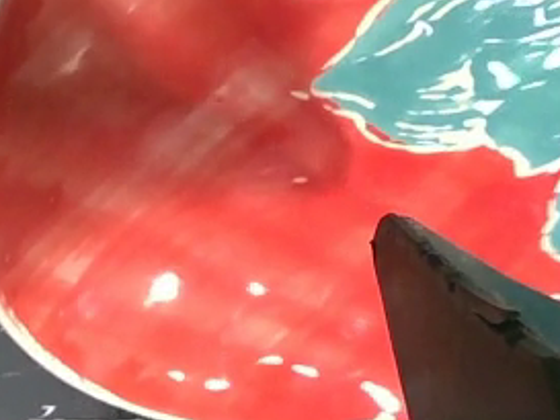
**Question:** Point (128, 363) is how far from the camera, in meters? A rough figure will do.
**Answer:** Estimated at 0.16 m.

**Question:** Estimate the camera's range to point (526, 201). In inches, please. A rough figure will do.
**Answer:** Its depth is about 7 in.

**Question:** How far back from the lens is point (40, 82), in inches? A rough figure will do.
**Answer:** It's 4 in away.

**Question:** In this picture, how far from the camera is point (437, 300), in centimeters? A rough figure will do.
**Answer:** Somewhere near 12 cm.

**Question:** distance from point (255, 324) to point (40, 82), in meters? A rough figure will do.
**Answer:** roughly 0.09 m

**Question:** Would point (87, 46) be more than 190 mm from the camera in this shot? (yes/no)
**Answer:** No

